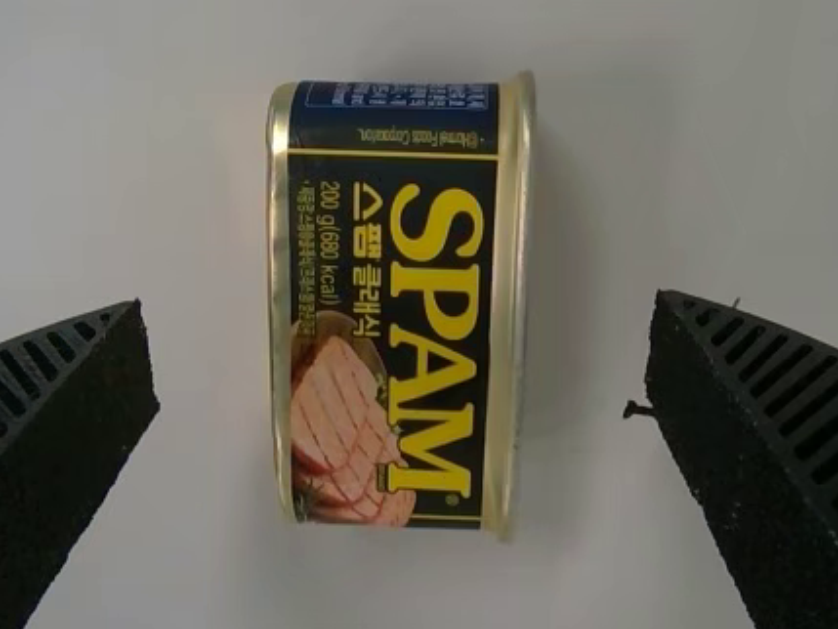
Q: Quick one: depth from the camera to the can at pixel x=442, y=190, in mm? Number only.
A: 147
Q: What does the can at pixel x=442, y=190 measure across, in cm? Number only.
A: 5
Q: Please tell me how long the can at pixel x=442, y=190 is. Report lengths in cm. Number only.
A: 9
